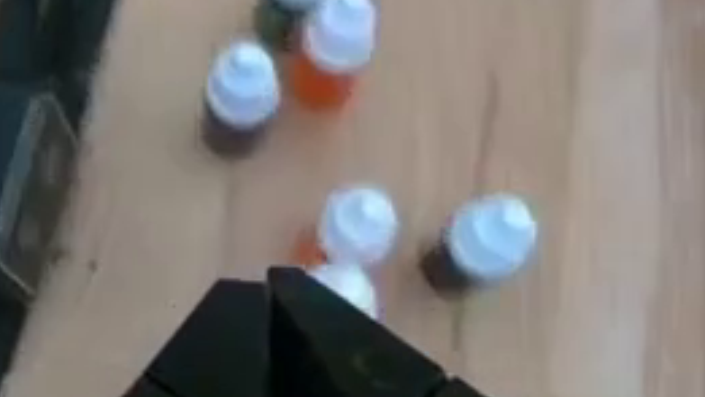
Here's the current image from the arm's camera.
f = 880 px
1. Assess if the spot at pixel (322,71) is at a larger distance from the camera than the spot at pixel (698,128).
No.
2. In this image, is the spot at pixel (501,322) over 10 centimetres away from the camera?
Yes.
3. distance camera the spot at pixel (382,33)
In cm, please.
26.5
4. i need the depth for the spot at pixel (601,293)
In cm, please.
25.5
5. From this vantage point, how far off is the spot at pixel (414,263)? In cm, please.
24.6
